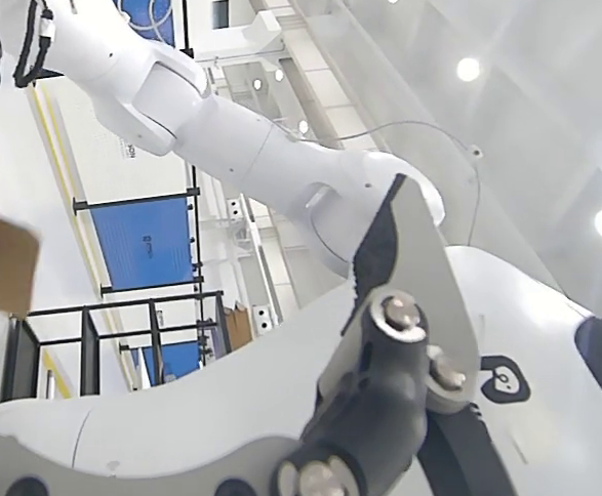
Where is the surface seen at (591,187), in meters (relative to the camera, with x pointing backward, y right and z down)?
(-4.384, 2.127, -0.485)

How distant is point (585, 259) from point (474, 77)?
67.41 inches

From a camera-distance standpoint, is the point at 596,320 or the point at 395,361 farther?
the point at 596,320

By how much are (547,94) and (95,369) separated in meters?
3.877

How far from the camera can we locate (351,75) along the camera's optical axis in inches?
232.94

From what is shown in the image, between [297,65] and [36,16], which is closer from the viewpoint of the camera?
[36,16]

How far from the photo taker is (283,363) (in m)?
0.441

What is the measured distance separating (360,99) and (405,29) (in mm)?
928

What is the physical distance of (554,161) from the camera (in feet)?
14.896

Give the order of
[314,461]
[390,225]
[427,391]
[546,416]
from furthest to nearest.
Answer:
[546,416], [390,225], [427,391], [314,461]

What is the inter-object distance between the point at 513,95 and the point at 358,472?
5.024 metres

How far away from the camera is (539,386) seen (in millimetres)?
382

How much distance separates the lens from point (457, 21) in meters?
4.664

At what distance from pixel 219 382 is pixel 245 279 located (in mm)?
5400

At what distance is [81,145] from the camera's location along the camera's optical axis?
137.37 inches

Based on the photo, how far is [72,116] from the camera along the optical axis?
3.321 metres

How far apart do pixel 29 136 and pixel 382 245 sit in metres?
3.490

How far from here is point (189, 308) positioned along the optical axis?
13.062 ft

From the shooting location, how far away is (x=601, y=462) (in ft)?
1.205

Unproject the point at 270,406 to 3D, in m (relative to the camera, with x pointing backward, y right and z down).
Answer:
(-0.417, -0.025, 0.122)

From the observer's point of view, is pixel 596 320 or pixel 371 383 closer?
pixel 371 383

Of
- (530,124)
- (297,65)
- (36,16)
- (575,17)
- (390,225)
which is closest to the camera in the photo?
(390,225)

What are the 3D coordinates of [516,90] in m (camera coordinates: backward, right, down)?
(-4.558, 1.755, -1.311)
